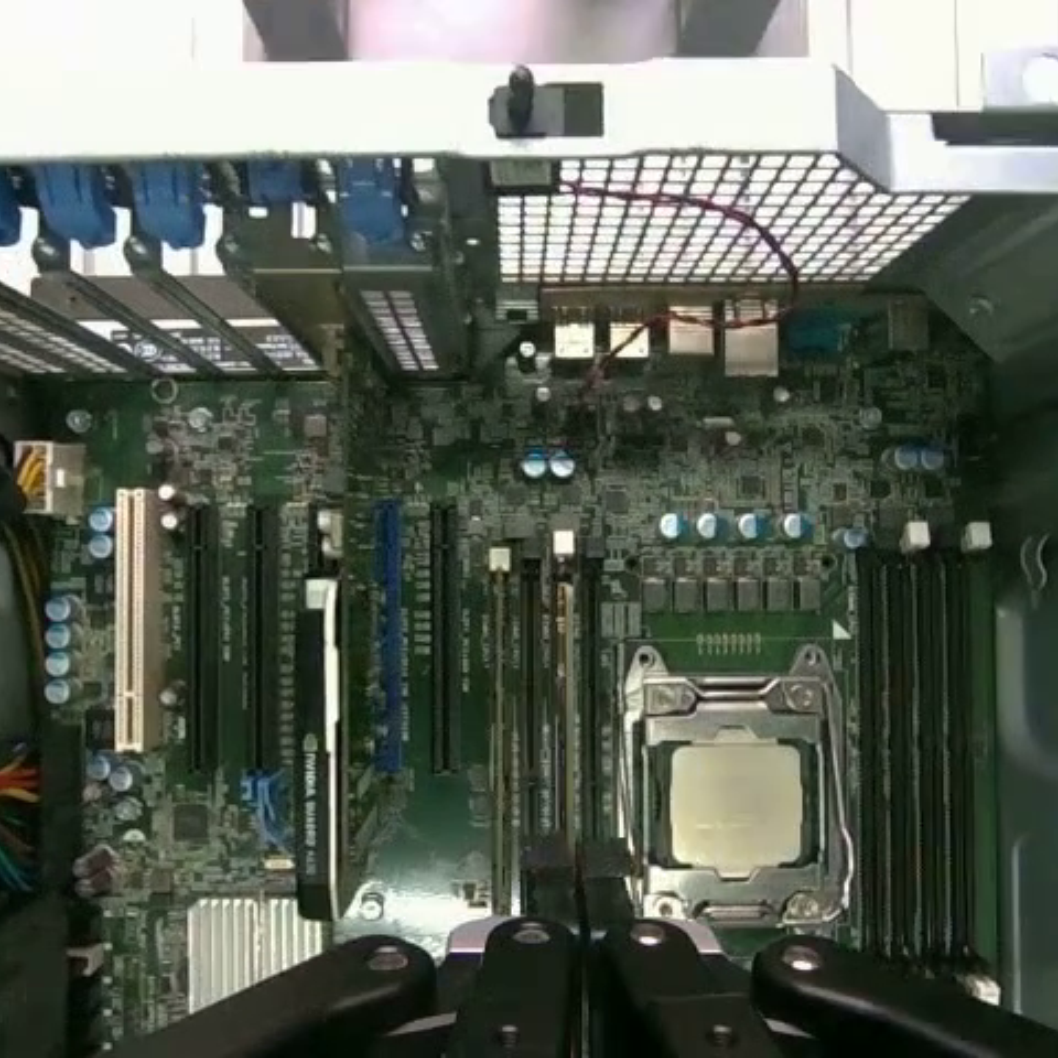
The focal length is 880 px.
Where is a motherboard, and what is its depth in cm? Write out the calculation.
Location: (655, 605)
Endpoints: (47, 707), (983, 630)
Apparent size = √((983 - 47)² + (707 - 630)²) = 939 px
Actual size ≈ 31.6 cm
Distance from the camera = focal length × actual size / apparent size = 880 × 31.6 / 939 = 29.6 cm
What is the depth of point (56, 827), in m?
0.274
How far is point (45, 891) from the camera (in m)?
0.263
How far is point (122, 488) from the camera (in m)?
0.296
